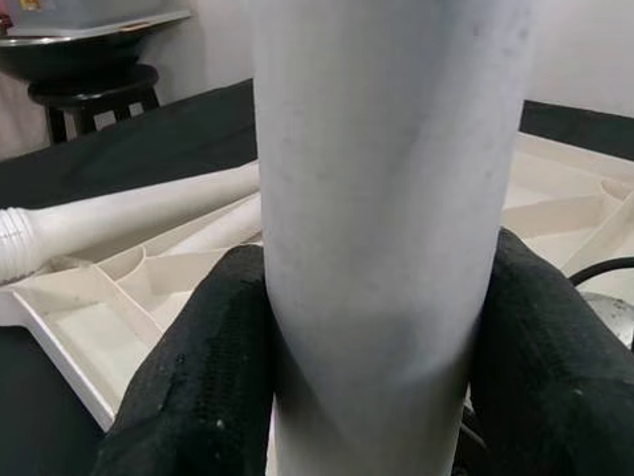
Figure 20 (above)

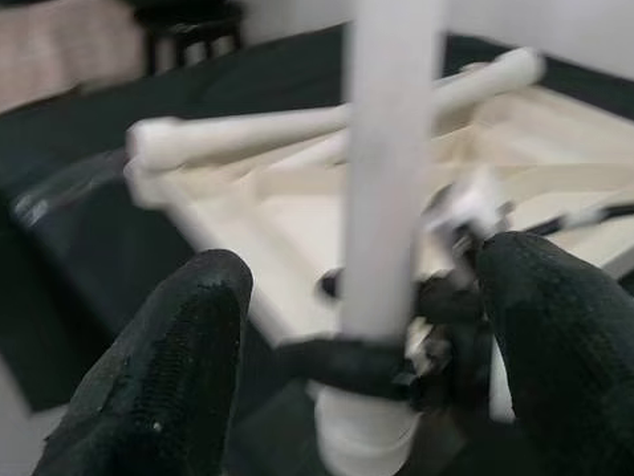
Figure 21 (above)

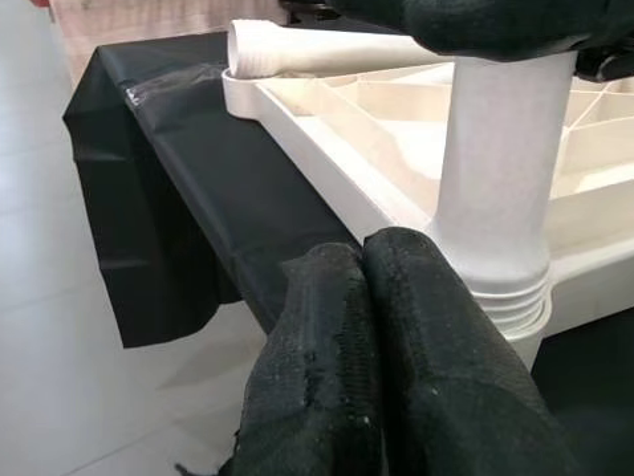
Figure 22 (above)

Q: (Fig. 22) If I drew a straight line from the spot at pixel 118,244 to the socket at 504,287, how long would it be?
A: 75.3cm.
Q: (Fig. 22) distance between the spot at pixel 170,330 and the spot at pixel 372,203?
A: 77.6cm.
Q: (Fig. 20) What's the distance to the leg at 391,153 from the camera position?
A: 5.5cm.
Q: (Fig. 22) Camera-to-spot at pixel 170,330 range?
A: 97.6cm.
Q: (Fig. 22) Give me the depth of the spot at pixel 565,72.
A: 16.2cm.
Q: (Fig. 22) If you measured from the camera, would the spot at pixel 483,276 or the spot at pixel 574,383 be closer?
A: The spot at pixel 483,276.
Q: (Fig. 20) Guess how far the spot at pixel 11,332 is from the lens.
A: 37.6cm.
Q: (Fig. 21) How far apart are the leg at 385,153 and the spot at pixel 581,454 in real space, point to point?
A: 16.3cm.
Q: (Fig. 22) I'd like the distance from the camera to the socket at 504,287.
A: 19.4cm.
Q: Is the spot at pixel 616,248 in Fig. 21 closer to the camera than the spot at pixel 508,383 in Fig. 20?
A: No.
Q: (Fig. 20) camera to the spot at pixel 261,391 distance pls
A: 7.2cm.
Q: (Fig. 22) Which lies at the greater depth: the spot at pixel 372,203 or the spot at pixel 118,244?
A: The spot at pixel 118,244.
